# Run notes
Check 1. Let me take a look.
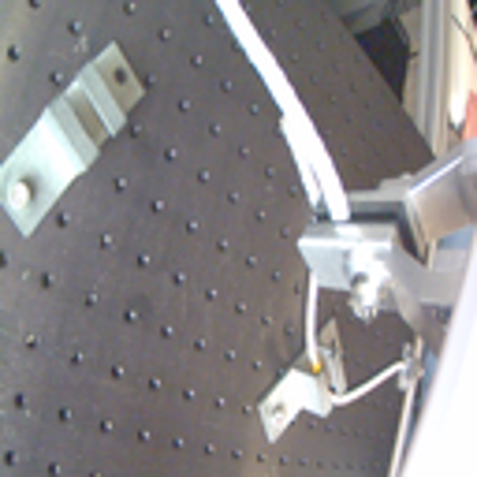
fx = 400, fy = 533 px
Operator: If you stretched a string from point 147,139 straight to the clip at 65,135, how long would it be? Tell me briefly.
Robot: Estimated: 6.2cm.
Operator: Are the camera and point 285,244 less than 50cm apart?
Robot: Yes.
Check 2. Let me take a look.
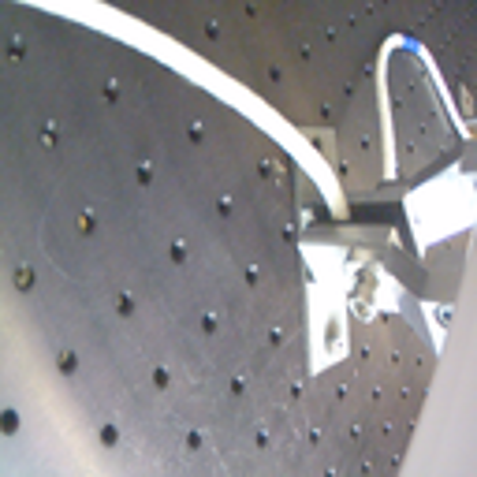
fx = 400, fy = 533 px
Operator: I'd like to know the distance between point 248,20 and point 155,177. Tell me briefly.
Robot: About 7.3cm apart.
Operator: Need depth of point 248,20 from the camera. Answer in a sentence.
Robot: I'd say 16.9cm.
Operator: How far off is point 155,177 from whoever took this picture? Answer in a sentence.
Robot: It's about 14.1cm away.
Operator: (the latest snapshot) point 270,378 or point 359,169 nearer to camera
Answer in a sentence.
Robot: Point 270,378 sits closer.
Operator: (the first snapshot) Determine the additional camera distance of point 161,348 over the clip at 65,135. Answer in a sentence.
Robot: Point 161,348 is farther by 6.5cm.
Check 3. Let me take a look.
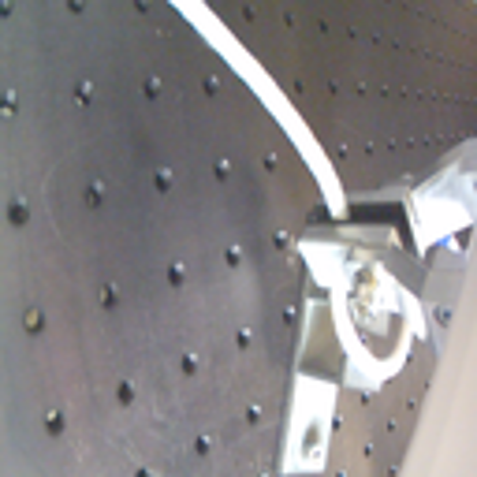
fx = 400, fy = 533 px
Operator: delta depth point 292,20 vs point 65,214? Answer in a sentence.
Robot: That's about 6.2cm.
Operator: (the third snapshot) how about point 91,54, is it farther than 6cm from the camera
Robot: Yes.
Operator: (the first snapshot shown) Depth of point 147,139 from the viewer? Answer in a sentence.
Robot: Its depth is about 22.5cm.
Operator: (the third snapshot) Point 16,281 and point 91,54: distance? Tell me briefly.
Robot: roughly 6.0cm
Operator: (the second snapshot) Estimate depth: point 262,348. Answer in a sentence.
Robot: The camera is 17.0cm from point 262,348.
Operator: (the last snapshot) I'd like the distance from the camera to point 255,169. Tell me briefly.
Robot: Approximately 16.1cm.
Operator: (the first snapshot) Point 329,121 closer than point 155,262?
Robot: No.
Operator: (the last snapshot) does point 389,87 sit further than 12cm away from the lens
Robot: Yes.
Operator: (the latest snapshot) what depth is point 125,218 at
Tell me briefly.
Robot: Close to 12.8cm.
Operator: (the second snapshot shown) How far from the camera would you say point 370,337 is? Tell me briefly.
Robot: Roughly 22.0cm.
